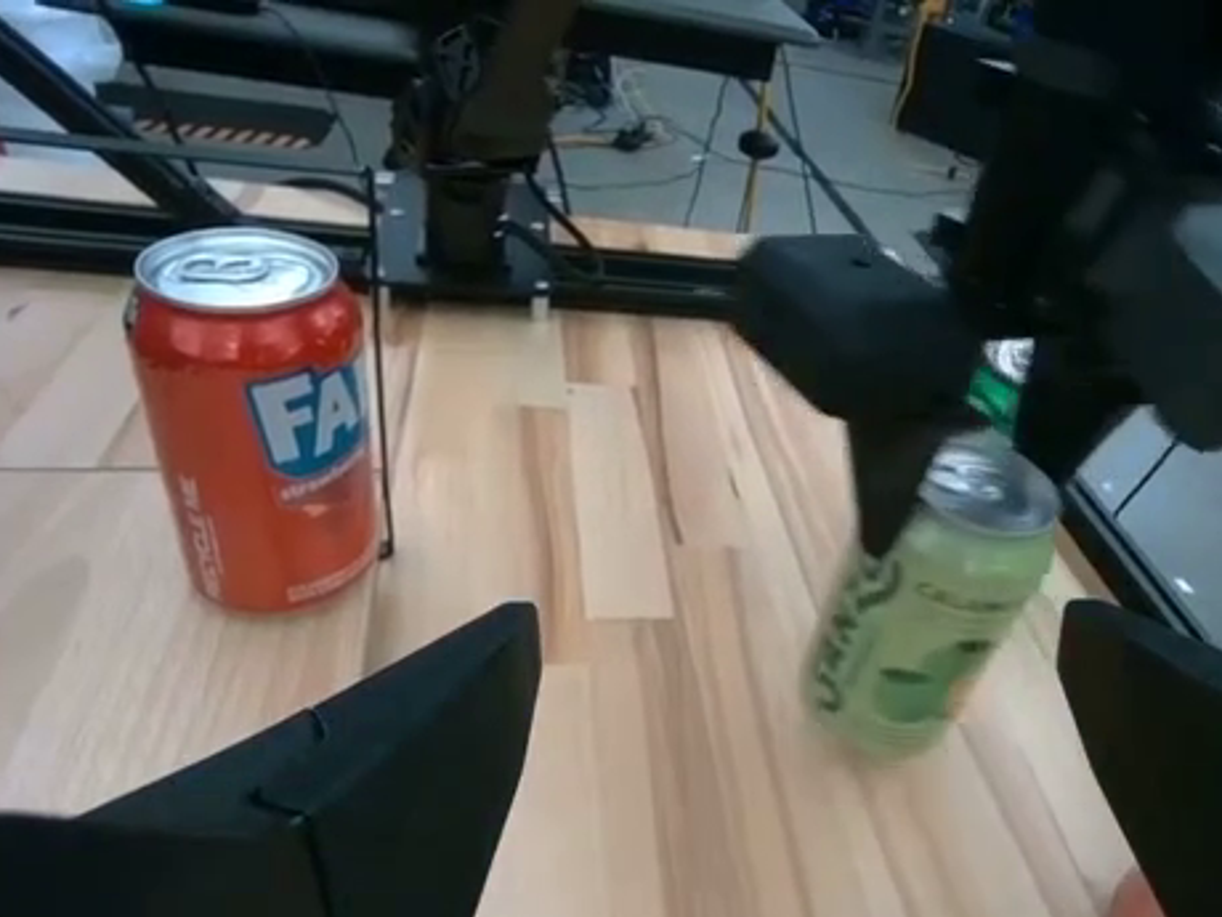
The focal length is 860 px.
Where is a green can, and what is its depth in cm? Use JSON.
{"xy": [928, 602], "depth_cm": 28.9}
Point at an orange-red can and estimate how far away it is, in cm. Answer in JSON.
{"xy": [243, 320], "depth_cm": 24.1}
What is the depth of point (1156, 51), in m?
0.200
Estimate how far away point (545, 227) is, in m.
0.682
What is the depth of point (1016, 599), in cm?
29.0
